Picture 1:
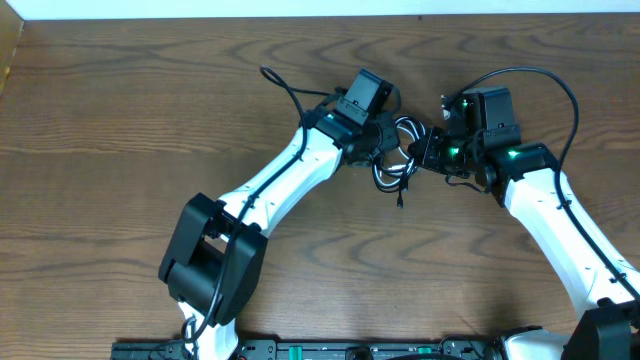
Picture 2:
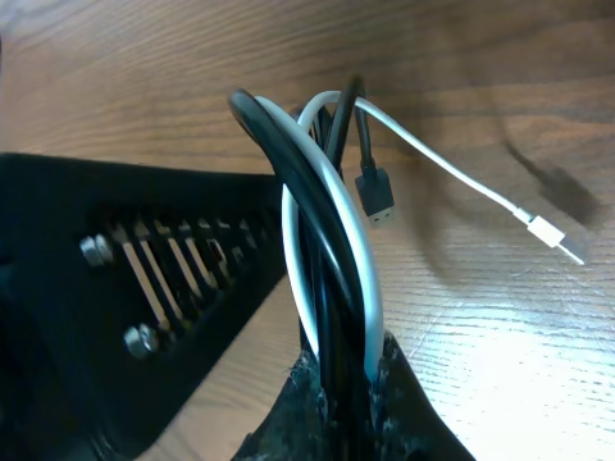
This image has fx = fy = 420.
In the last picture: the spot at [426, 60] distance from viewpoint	22.0 centimetres.
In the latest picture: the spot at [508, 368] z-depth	20.6 centimetres.
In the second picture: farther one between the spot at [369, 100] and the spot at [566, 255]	The spot at [369, 100].
